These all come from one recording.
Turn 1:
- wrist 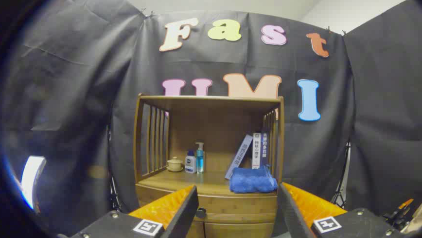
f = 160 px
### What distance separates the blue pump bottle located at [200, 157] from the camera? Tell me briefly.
The depth is 82.7 centimeters.

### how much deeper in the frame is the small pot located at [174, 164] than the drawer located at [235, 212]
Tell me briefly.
It's 32.3 centimeters farther away.

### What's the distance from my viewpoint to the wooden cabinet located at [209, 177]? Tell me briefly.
I'd say 73.8 centimeters.

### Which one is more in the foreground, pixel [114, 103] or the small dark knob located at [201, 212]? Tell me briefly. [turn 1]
The small dark knob located at [201, 212] is nearer the lens.

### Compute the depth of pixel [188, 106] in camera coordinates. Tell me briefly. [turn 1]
It's roughly 73.4 centimeters from the lens.

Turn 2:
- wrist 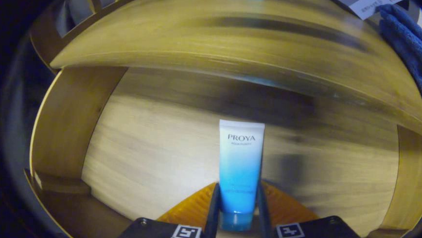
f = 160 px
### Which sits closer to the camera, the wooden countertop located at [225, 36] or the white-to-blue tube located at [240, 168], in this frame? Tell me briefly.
The wooden countertop.

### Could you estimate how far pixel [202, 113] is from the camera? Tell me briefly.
Its depth is about 18.9 centimeters.

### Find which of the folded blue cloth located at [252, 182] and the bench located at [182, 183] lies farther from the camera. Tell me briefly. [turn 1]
Farther: the bench

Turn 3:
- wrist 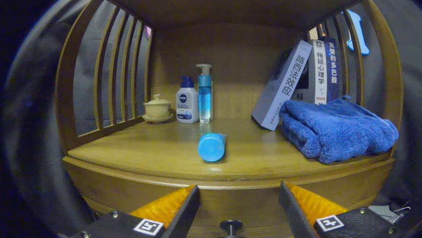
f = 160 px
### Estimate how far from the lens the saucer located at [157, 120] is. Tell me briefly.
It's 43.0 centimeters away.

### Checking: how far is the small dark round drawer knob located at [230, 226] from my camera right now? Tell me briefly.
14.3 centimeters, roughly.

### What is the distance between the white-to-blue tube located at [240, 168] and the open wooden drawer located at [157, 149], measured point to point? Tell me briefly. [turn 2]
They're about 10.8 centimeters apart.

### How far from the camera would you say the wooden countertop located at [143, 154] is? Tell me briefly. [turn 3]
Its depth is about 22.1 centimeters.

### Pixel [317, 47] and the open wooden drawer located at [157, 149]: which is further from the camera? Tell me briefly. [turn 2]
The open wooden drawer located at [157, 149] sits farther back.

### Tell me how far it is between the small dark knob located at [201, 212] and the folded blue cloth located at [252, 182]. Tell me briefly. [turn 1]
About 23.1 centimeters, straight-line.

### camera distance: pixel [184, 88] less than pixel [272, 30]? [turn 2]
no

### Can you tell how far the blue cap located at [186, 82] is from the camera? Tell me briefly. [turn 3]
It's about 42.1 centimeters away.

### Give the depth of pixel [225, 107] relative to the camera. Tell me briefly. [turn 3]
I'd estimate 51.4 centimeters.

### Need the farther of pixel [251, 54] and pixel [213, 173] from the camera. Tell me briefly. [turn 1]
Looks like pixel [251, 54].

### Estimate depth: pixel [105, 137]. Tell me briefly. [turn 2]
It's about 20.0 centimeters away.

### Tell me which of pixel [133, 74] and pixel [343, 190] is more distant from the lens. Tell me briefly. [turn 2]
Pixel [133, 74] is further away.

